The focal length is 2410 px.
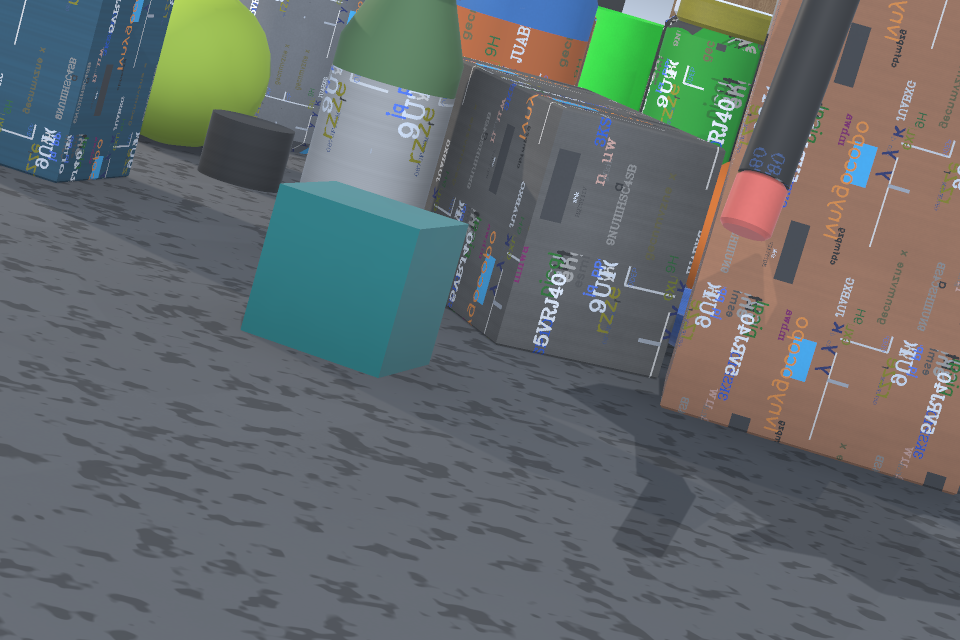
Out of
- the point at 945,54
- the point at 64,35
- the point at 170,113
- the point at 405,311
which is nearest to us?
the point at 405,311

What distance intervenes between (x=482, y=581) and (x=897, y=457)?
28.3 cm

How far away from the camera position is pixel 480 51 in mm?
992

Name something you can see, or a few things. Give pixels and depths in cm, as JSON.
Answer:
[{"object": "cylinder", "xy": [245, 151], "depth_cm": 98.1}, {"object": "cube", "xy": [353, 277], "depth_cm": 67.9}]

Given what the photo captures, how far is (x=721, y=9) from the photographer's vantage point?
1235 millimetres

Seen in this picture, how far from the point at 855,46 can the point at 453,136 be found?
175 mm

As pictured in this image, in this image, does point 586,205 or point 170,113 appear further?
point 170,113

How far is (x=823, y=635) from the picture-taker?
0.54m

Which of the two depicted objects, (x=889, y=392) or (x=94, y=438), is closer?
(x=94, y=438)

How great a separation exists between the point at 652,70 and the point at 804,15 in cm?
87.9

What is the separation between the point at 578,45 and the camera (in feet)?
3.29

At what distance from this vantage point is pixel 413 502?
0.55 m

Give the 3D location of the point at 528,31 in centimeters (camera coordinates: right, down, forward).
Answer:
(2.0, -11.8, 98.8)

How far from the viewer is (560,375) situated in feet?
2.51

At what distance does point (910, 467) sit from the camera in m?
0.75

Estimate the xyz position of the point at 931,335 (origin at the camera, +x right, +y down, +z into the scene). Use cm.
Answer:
(14.0, 0.5, 74.6)

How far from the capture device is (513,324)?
0.79 metres

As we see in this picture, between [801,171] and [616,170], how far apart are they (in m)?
0.07
